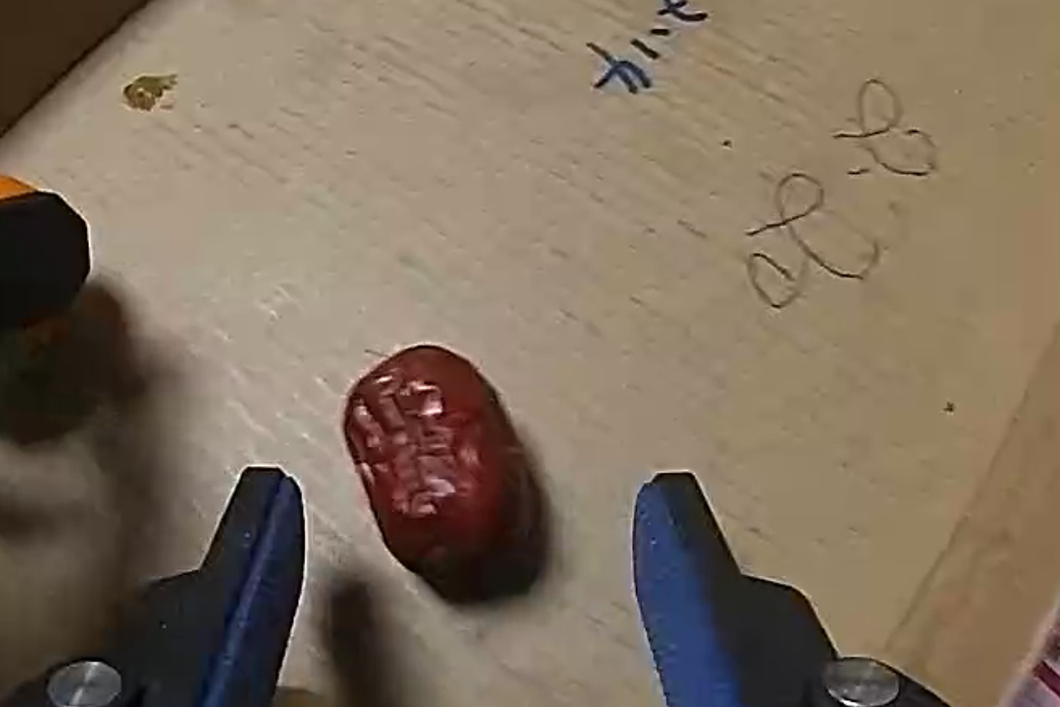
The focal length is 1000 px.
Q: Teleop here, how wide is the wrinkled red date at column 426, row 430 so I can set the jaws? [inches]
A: 0.8in
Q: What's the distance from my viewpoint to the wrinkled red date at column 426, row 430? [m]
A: 0.125m
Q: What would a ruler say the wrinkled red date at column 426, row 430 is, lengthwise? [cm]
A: 2.9cm
